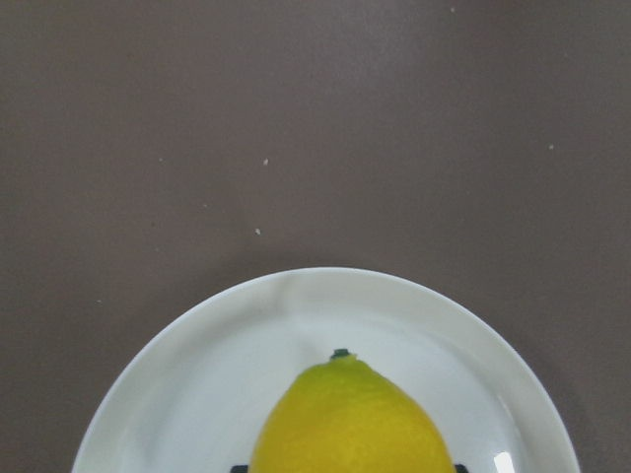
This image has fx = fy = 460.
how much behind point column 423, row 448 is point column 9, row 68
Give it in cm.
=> 6.2
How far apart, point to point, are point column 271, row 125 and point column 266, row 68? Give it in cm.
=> 2.8
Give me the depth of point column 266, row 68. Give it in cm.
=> 20.9
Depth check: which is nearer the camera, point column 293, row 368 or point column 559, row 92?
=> point column 293, row 368
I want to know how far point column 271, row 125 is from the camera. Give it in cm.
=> 20.4
